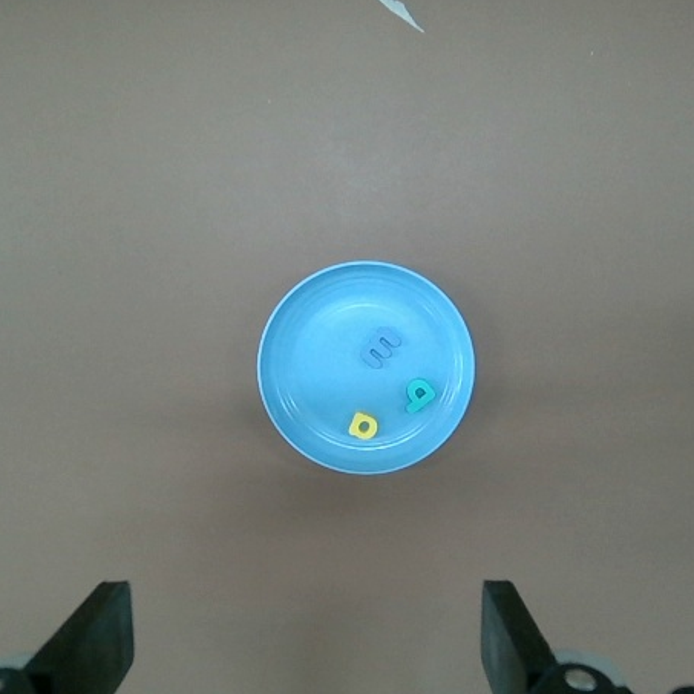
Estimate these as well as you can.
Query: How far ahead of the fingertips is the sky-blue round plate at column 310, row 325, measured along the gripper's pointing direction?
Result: about 15.5 in
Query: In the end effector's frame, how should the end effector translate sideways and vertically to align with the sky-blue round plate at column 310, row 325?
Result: left by 0.9 in / up by 2.7 in
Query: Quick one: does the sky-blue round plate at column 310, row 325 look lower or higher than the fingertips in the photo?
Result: higher
